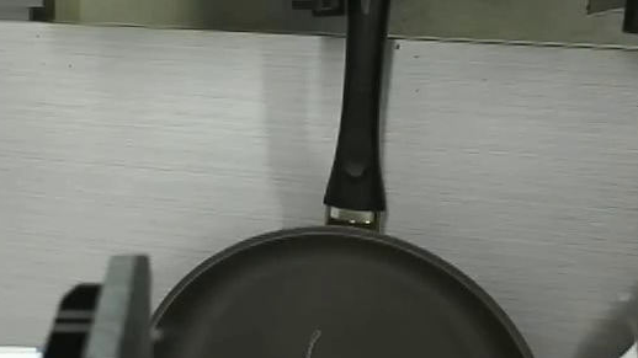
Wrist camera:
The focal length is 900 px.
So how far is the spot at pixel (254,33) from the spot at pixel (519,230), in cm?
26 cm
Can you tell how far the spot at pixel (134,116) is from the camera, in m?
0.75 m
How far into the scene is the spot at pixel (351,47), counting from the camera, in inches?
25 in
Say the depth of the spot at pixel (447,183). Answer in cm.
70 cm
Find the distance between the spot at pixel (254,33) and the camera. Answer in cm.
72 cm
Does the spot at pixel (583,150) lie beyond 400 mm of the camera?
yes
